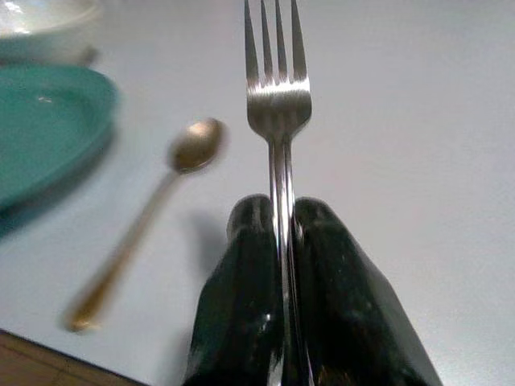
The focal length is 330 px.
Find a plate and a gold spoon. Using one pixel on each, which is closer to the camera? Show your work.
Plate: at (56, 108), depth ≈ 26.2 cm
Gold spoon: at (195, 150), depth ≈ 22.9 cm
Compare the depths: 22.9 < 26.2
Closer to the camera: gold spoon
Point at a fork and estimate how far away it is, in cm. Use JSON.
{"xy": [278, 100], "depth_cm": 11.7}
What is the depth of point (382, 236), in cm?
17.7
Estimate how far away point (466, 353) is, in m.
0.131
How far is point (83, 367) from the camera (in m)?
0.140
